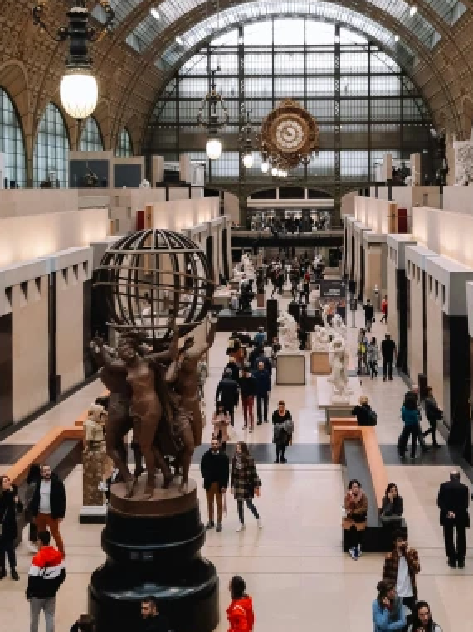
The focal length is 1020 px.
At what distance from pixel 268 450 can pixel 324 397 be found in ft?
10.1

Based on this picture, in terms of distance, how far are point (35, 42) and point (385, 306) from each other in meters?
18.7

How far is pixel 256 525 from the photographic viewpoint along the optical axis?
13595 millimetres

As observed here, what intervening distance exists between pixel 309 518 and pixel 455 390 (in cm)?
475

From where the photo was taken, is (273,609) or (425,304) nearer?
(273,609)

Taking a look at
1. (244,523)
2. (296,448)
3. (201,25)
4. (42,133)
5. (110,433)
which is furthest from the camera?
(201,25)

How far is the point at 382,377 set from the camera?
24.9m

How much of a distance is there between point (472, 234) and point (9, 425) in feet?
30.4

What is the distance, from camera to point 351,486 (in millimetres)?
11836

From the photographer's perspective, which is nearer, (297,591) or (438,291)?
(297,591)

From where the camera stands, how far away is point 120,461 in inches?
410

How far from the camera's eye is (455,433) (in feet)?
57.8

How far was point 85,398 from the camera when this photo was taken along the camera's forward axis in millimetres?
22384

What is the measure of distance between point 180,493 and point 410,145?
55541 mm

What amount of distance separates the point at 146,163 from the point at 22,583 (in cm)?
4237

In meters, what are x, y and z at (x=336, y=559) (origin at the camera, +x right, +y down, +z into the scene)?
(1.17, 2.82, 12.20)

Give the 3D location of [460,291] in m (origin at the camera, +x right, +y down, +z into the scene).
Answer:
(3.79, -0.42, 17.08)

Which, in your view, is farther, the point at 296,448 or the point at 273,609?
the point at 296,448

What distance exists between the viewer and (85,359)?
24.8m

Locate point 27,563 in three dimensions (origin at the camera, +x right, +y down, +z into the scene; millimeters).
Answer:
(-2372, 2789, 12084)

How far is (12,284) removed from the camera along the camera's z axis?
18221mm

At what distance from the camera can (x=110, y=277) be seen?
11635 millimetres

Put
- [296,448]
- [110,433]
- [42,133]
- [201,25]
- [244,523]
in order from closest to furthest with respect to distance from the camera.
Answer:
[110,433] → [244,523] → [296,448] → [42,133] → [201,25]
